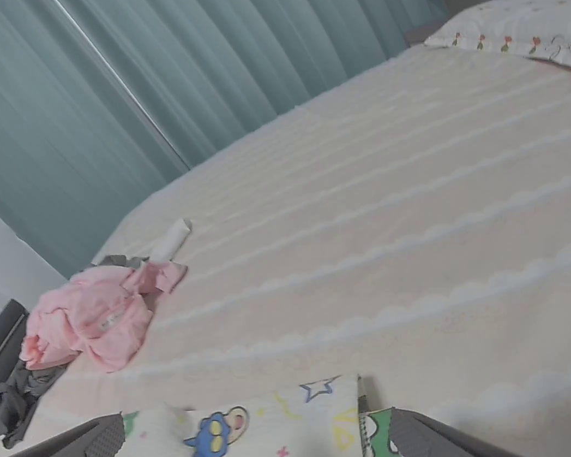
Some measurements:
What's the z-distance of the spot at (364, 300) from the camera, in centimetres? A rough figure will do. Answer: approx. 23 cm
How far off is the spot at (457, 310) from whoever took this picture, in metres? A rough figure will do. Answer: approx. 0.18 m
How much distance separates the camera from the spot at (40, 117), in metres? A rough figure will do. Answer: approx. 1.30 m
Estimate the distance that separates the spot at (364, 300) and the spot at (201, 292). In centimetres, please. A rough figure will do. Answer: approx. 23 cm
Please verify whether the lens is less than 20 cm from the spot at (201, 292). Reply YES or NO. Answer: NO
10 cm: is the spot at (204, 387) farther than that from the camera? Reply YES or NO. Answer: YES
